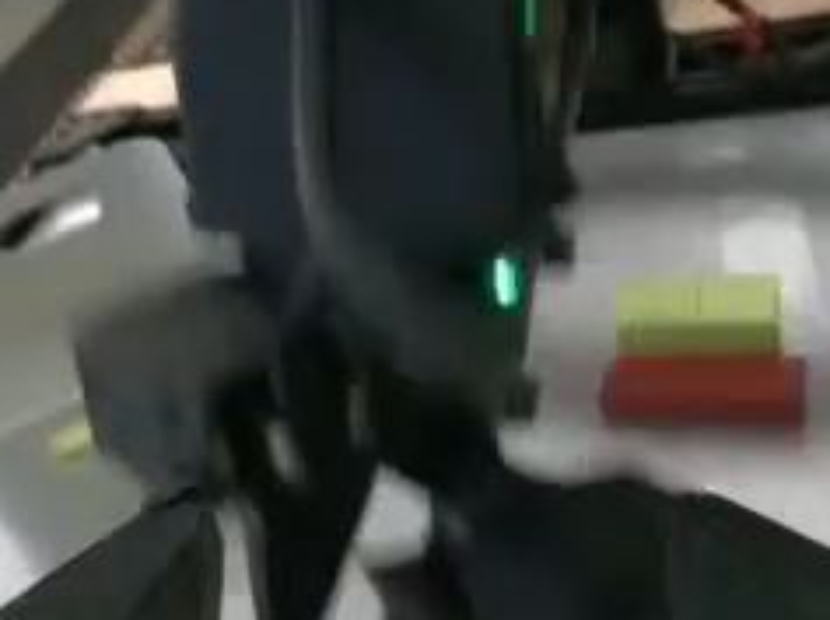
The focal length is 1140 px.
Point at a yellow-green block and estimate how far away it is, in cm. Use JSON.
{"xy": [681, 317], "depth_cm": 43.8}
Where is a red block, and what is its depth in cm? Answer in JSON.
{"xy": [660, 387], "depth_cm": 43.4}
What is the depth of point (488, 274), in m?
0.182
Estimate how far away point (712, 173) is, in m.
0.557
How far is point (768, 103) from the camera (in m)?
0.584
